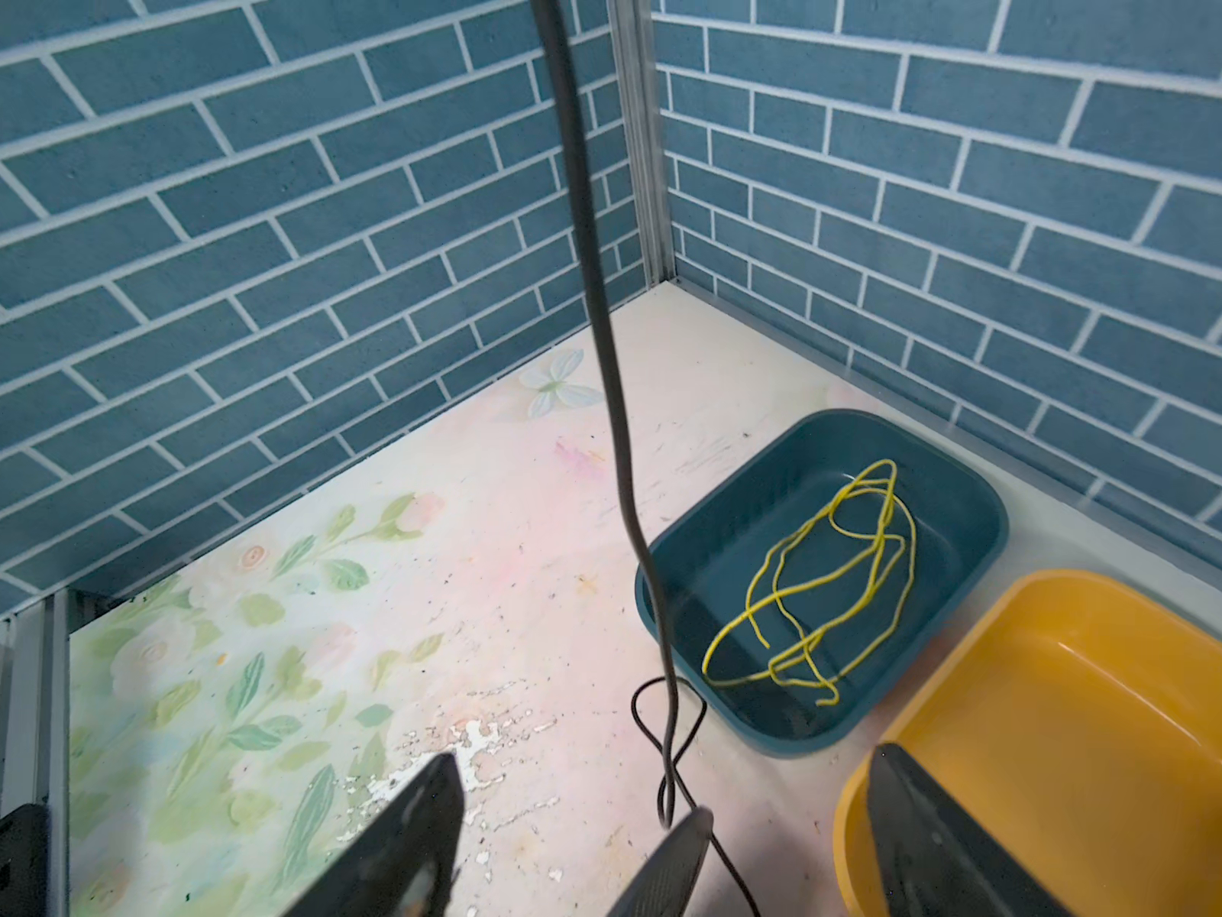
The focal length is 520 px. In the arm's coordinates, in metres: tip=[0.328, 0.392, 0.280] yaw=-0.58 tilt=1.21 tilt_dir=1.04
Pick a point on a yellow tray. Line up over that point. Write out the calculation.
Yellow tray: at (1104, 754)
Going straight down, the gripper lands at: (704, 916)
Gap right in the image: about 0.246 m
Gap up in the image: about 0.068 m
Image right, in the arm's axes = (cos(yaw), sin(yaw)) = (cos(-0.58), sin(-0.58)) = (0.836, -0.548)
Image up, in the arm's axes = (-sin(yaw), cos(yaw)) = (0.548, 0.836)
Move = gap right * image right + gap up * image up = 0.246 * (0.836, -0.548) + 0.068 * (0.548, 0.836) = (0.243, -0.078) m
Target = tip + move = (0.328, 0.392) + (0.243, -0.078) = (0.571, 0.314) m
Length of the move = sqrt(0.243^2 + (-0.078)^2) = 0.255 m
Already lined up (within 0.02 m)? 0.255 >= 0.02, so no
